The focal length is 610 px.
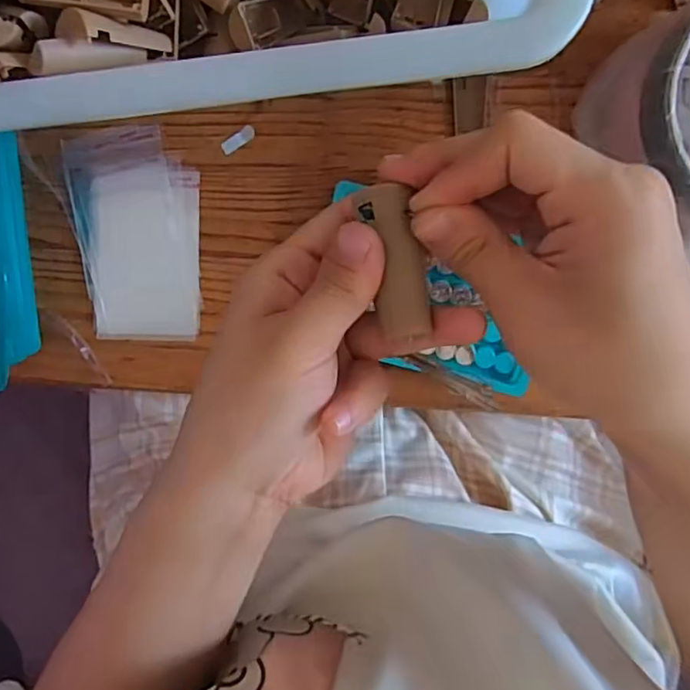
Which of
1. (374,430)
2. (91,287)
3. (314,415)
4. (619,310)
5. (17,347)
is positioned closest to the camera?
(619,310)

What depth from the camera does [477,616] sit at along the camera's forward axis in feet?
0.885

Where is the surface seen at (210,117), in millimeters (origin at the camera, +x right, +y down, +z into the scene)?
(-78, -132, 340)

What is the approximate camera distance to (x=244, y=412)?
19.3 centimetres

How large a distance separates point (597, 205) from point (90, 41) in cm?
19.0

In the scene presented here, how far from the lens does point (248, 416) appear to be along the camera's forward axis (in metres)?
0.193

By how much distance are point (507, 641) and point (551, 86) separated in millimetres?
282

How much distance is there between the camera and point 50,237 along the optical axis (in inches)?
13.48

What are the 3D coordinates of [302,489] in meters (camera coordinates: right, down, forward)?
(-0.016, 0.050, 0.224)

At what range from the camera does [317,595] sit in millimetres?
307

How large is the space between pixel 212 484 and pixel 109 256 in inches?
8.00

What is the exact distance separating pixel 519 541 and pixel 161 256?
0.806ft

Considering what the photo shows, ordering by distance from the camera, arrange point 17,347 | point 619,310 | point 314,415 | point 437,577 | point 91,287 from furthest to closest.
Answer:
point 91,287
point 17,347
point 437,577
point 314,415
point 619,310

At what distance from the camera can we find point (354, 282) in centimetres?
19.3

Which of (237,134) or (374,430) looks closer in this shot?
(237,134)

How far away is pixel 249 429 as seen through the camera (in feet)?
0.632

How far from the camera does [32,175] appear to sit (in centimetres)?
33.4

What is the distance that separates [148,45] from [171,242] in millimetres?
128

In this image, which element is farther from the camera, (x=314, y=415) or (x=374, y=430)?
(x=374, y=430)

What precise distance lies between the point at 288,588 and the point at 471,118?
26.8cm

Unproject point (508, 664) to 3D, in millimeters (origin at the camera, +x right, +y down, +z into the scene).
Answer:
(59, 118, 250)

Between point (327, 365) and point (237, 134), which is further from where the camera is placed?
point (237, 134)

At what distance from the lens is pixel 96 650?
0.252 metres
